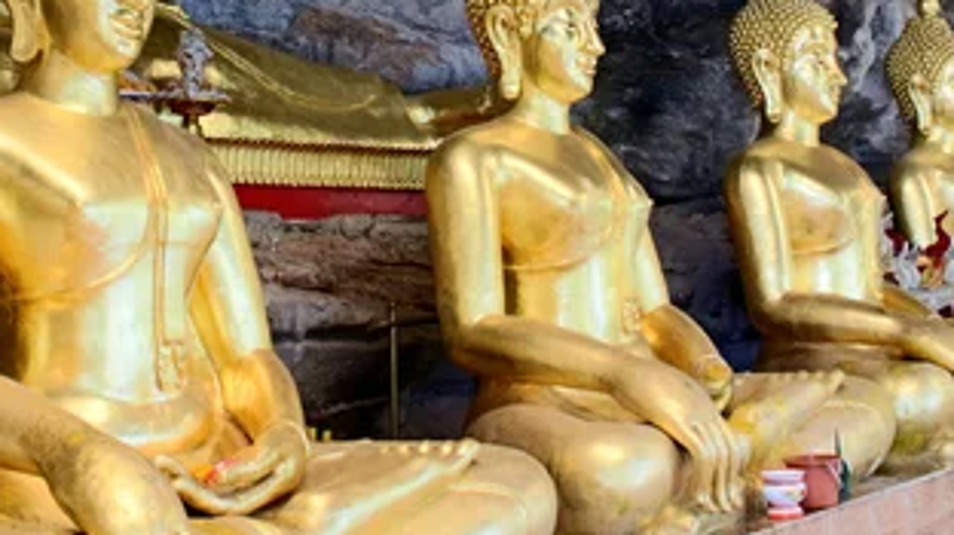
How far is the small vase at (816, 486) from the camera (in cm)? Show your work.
Endpoints: (784, 464), (843, 464)
Actual size ≈ 13.8 cm
Size in pixels = 843 - 784 = 59 px
Focal length ≈ 1990 px
Depth = focal length × actual size / size in pixels = 1990 × 13.8 / 59 = 465.5 cm
